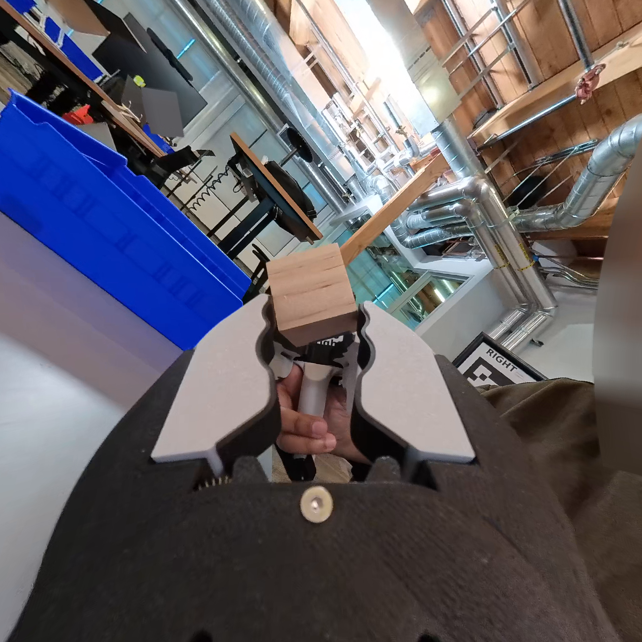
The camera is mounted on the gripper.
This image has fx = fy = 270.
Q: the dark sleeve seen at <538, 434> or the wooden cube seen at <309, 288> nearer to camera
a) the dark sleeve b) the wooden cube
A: b)
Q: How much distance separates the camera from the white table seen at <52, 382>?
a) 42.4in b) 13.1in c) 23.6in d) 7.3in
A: d)
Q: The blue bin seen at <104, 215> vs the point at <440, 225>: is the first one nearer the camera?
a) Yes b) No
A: a)
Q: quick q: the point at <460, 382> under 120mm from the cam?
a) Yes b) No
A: a)
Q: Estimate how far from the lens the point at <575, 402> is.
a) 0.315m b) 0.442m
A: a)
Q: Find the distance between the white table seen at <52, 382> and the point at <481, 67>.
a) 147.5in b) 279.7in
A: a)
